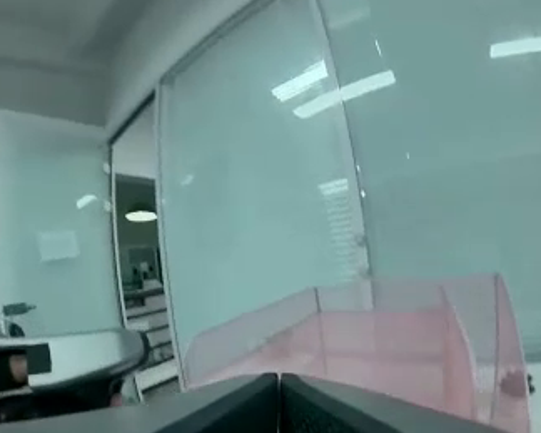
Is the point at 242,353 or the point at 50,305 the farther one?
the point at 50,305

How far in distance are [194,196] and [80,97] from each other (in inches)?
71.52

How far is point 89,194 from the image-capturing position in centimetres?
185.1

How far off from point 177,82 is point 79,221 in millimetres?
1291

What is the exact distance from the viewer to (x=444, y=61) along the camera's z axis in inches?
23.51

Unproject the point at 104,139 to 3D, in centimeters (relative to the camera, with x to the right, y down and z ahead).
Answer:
(-146.4, -71.2, 202.7)

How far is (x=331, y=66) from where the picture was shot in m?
0.826

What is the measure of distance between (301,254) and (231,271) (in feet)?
1.173

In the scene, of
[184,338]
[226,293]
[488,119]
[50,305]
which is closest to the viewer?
[488,119]

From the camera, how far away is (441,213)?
0.592 metres

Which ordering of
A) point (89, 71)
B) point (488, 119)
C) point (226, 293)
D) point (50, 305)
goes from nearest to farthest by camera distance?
point (488, 119), point (226, 293), point (50, 305), point (89, 71)

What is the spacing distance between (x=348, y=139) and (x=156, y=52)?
1.580 metres

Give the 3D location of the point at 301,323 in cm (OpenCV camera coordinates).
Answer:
(4.7, 16.2, 35.9)

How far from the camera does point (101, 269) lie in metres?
1.770

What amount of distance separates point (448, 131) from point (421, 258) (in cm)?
35.7

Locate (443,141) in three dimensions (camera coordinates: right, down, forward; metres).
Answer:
(0.463, -0.217, 0.600)

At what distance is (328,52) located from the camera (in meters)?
0.835

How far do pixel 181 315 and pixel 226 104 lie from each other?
1099 millimetres

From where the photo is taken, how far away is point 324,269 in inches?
31.25

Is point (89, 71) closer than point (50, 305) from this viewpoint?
No

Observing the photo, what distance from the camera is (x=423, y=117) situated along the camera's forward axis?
2.088 feet

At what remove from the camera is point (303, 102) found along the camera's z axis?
894 millimetres

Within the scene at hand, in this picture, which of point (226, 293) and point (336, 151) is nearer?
point (336, 151)
